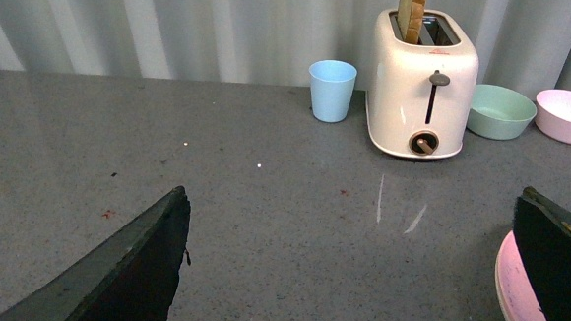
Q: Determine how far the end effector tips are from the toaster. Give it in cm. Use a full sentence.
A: The distance from the fingertips to the toaster is 43.0 centimetres.
